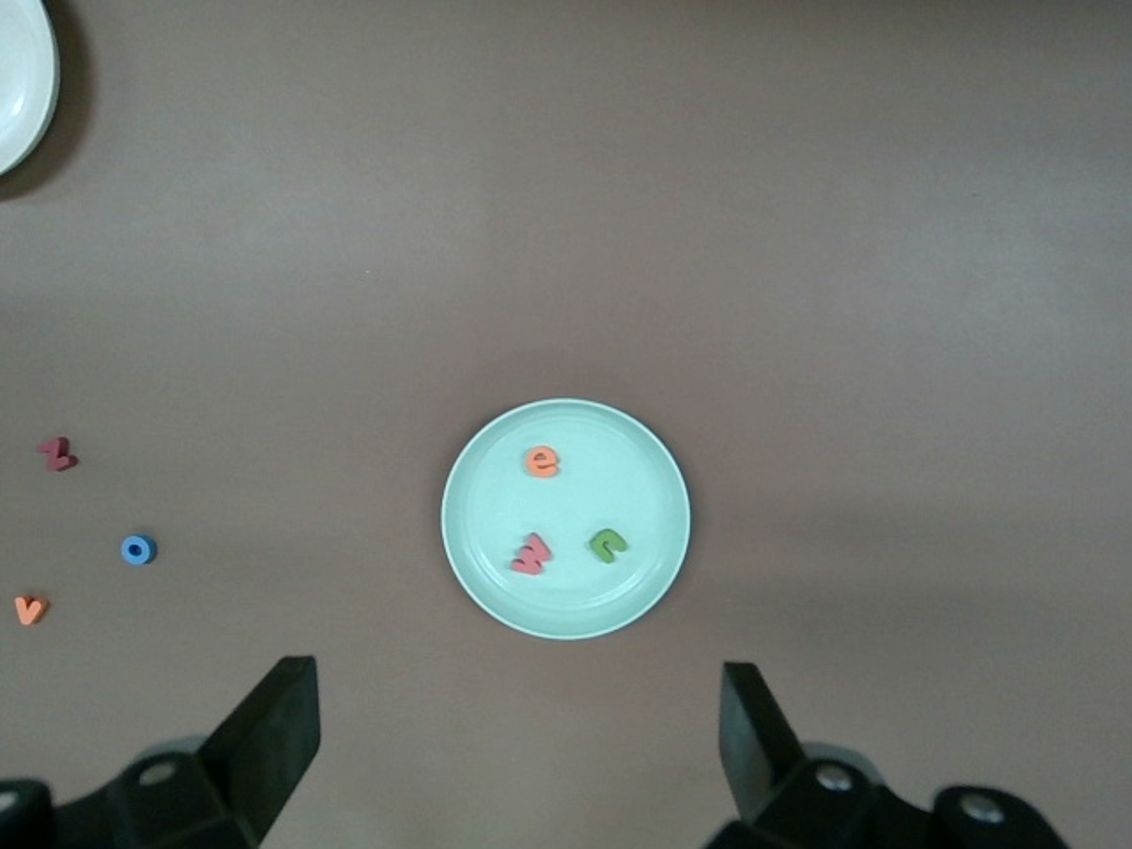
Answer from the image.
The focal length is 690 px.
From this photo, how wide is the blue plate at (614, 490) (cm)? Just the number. 19.7
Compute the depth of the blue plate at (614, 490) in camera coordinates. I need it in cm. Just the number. 56.2
